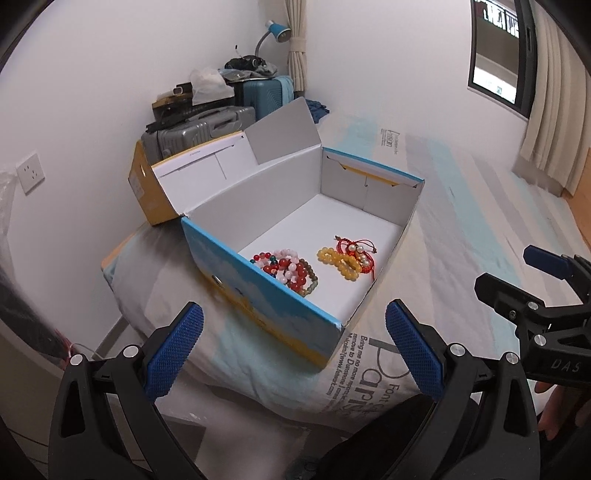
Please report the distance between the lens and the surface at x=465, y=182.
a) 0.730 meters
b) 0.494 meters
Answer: a
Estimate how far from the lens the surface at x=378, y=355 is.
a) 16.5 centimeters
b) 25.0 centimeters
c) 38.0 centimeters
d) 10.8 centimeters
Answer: b
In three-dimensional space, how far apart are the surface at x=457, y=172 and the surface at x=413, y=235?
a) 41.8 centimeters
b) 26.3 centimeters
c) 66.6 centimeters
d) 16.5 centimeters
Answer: c
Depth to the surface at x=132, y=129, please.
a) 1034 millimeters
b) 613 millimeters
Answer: b
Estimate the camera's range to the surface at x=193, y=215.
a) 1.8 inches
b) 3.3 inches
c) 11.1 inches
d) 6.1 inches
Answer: c
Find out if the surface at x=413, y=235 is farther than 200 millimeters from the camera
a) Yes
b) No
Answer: a
